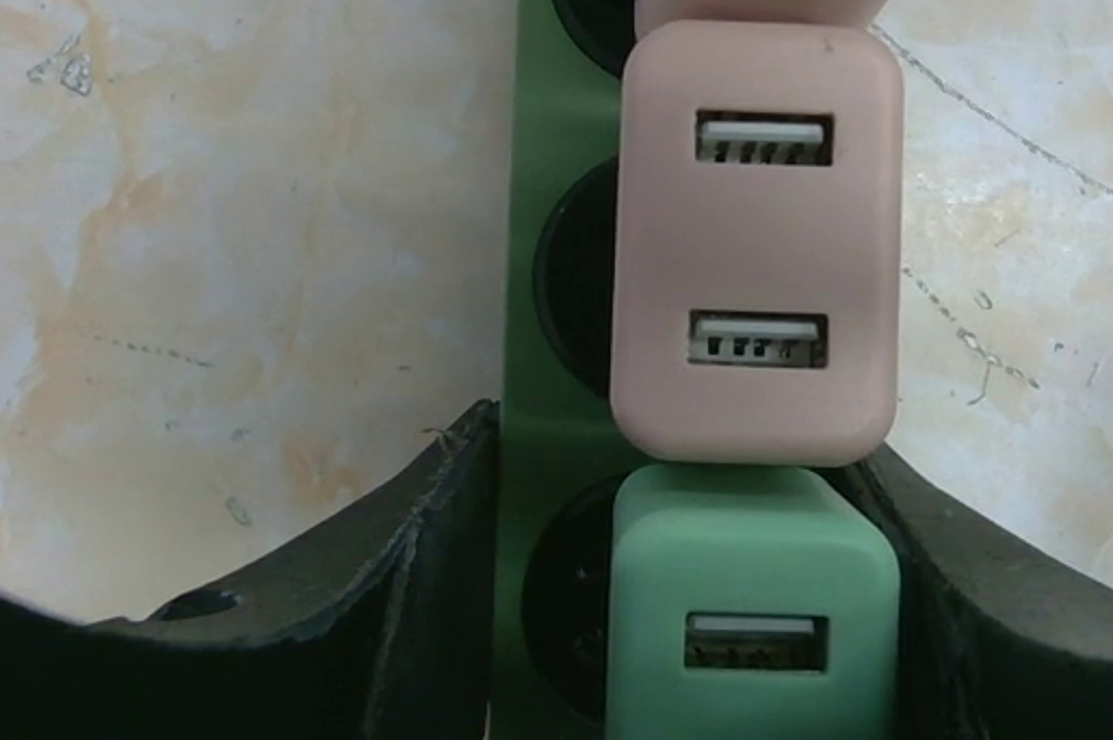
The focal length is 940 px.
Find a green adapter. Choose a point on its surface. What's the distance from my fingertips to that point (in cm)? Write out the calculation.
Where the fingertips would meet: at (662, 431), depth ≈ 14.9 cm
Green adapter: at (752, 570), depth ≈ 8.1 cm
Ahead = object depth - fingertip depth = 8.1 - 14.9 = -6.8 cm
Right of the fingertips ≈ 0.8 cm
Down from the fingertips ≈ 0.3 cm
Distance = √(ahead² + right² + down²) = √((-6.8)² + 0.8² + 0.3²) = 6.9 cm
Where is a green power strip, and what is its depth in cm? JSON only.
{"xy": [568, 451], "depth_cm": 12.8}
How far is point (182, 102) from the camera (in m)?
0.171
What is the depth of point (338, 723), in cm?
6.2
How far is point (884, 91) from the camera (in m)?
0.083
